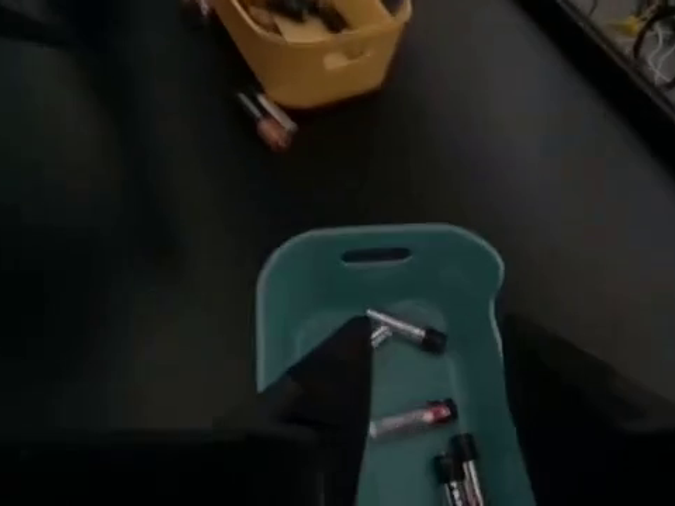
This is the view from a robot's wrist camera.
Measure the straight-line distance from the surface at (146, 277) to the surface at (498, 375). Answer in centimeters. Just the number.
17.7
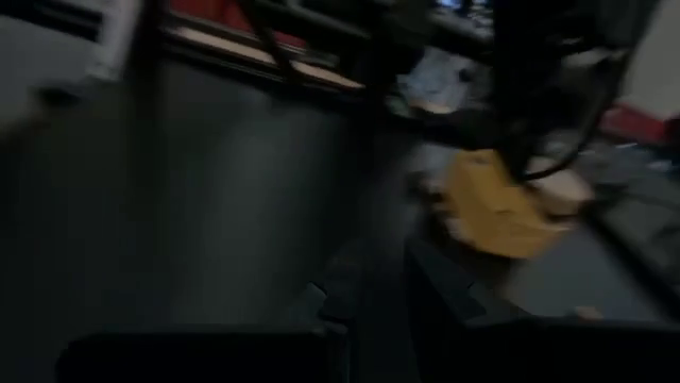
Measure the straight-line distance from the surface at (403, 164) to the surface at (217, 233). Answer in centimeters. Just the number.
28.7
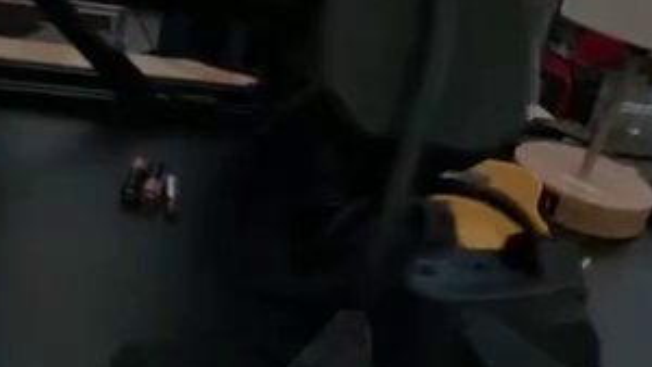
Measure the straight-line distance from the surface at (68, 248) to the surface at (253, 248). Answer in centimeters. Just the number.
12.2
